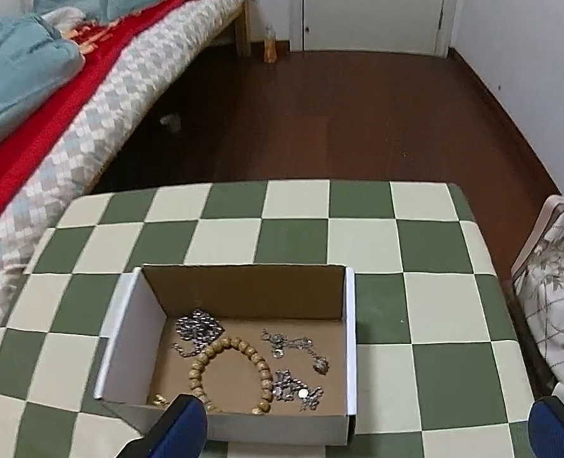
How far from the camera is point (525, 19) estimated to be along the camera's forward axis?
114.6 cm

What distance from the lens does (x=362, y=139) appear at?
4.606 ft

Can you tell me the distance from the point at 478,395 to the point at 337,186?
299mm

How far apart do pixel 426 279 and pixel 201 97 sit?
1696 millimetres

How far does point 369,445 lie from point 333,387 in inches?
2.25

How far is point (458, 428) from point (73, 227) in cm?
51.5

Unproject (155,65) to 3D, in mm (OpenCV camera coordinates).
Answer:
(-360, -447, 964)

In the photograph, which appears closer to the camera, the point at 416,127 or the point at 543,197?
the point at 543,197

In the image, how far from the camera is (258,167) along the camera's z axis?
1.325 metres

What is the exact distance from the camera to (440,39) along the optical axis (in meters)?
2.031

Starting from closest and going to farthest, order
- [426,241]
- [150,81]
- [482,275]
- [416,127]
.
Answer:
[482,275] < [426,241] < [150,81] < [416,127]

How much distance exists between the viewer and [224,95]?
5.903 ft

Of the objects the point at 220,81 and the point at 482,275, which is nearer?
the point at 482,275

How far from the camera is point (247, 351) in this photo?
32.6cm

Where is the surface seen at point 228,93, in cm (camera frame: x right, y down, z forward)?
(-27.8, -66.0, 181.0)

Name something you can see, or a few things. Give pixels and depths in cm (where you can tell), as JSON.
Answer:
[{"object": "wooden bead bracelet", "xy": [237, 364]}, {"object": "checked table", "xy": [433, 301], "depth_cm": 34.6}, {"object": "cardboard box", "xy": [351, 351], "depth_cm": 24.2}]

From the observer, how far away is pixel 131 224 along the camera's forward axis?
47.3cm

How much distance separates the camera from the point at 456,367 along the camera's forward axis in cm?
29.4
